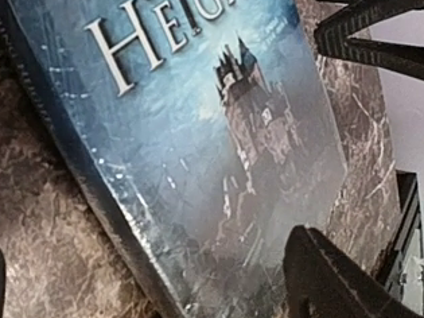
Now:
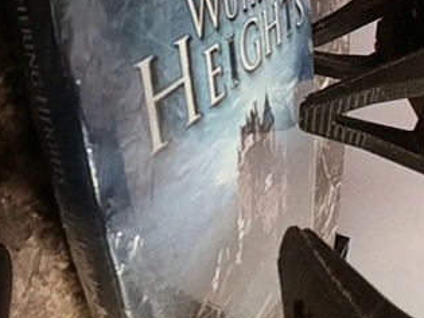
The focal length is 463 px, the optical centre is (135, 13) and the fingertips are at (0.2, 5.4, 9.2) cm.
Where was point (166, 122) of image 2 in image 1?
[127, 68]
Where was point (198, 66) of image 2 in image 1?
[150, 21]
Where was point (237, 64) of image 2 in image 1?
[194, 14]
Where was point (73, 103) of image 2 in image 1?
[41, 63]
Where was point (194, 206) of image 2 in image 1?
[179, 138]
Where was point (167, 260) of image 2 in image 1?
[162, 185]
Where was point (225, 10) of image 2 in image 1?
out of view
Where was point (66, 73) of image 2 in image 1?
[30, 42]
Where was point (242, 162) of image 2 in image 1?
[226, 98]
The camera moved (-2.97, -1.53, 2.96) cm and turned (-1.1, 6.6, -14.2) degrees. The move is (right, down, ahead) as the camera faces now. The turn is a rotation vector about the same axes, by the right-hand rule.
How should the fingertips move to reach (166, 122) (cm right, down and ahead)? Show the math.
Same point in image 1: (127, 68)
Lens distortion: small
Without the rotation = (127, 68) rotated by (1.1, -6.6, 14.2) degrees = (62, 49)
Disparity in x = 62 − 166 = -104 px
Pixels from centre = 62 − 135 = -73 px
Depth = (focal length × move right − pixels from centre × move ahead) ÷ disparity = (463 × (-2.97) − (-73) × 2.96) ÷ (-104) = (-1375.11 − (-216.08)) ÷ (-104) = -1159.03 ÷ (-104) = 11.1 cm
Right of the camera = (x − centre x) × depth ÷ focal length = (166 − 135) × 11.1 ÷ 463 = 0.7 cm
Down from the camera = (y − centre y) × depth ÷ focal length = (122 − 13) × 11.1 ÷ 463 = 2.6 cm
Offset = (right, down, depth) − fingertips = (0.7, 2.6, 11.1) − (0.2, 5.4, 9.2) = (0.5, -2.8, 1.9) cm
Would the fingertips close on that exact spot? no
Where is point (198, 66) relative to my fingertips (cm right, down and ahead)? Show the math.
Same point in image 1: (150, 21)
Lens distortion: small
Without the rotation = (150, 21) rotated by (1.1, -6.6, 14.2) degrees = (96, 9)
Disparity in x = 96 − 198 = -102 px
Pixels from centre = 96 − 135 = -39 px
Depth = (focal length × move right − pixels from centre × move ahead) ÷ disparity = (463 × (-2.97) − (-39) × 2.96) ÷ (-102) = (-1375.11 − (-115.44)) ÷ (-102) = -1259.67 ÷ (-102) = 12.3 cm
Right of the camera = (x − centre x) × depth ÷ focal length = (198 − 135) × 12.3 ÷ 463 = 1.7 cm
Down from the camera = (y − centre y) × depth ÷ focal length = (66 − 13) × 12.3 ÷ 463 = 1.4 cm
Offset = (right, down, depth) − fingertips = (1.7, 1.4, 12.3) − (0.2, 5.4, 9.2) = (1.5, -4.0, 3.1) cm
Would the fingertips close on that exact spot? no
